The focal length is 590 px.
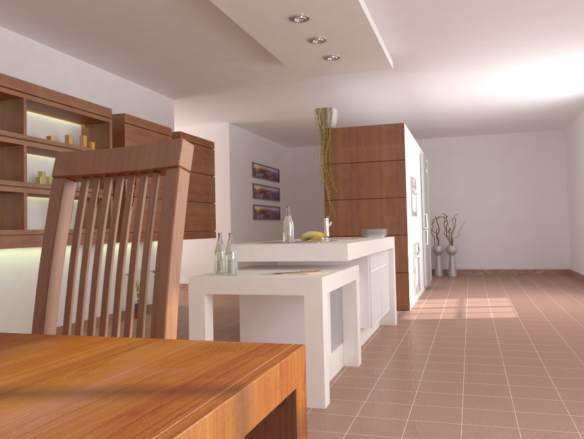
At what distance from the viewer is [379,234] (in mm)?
5207

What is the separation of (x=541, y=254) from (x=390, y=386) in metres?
7.91

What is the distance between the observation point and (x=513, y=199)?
34.0ft

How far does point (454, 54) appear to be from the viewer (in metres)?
5.51

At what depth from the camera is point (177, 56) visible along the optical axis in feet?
17.5

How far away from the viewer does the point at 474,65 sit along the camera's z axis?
5.92 m

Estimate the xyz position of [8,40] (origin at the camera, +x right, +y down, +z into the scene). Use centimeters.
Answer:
(-222, -140, 452)

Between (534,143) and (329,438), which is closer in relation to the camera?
(329,438)

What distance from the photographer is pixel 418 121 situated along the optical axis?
8.98 meters

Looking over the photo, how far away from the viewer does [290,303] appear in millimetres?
3463

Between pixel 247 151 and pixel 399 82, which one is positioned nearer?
pixel 399 82

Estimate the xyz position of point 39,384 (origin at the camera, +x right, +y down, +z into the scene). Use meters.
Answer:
(-0.25, 0.16, 0.59)

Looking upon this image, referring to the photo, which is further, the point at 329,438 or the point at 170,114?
the point at 170,114

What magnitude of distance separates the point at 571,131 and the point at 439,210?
2.56 meters

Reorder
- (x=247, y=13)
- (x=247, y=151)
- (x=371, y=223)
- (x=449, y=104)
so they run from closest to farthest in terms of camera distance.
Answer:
(x=247, y=13) < (x=371, y=223) < (x=449, y=104) < (x=247, y=151)

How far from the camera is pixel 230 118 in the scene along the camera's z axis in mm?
8345

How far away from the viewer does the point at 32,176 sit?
15.3ft

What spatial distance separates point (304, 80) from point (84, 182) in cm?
538

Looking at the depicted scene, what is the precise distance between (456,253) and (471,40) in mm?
6114

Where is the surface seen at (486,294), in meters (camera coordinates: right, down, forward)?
(2.49, 0.95, 7.53)

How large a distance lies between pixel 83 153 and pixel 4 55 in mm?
3917

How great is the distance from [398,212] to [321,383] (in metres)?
3.62

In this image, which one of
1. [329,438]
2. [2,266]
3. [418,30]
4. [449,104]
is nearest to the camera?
[329,438]
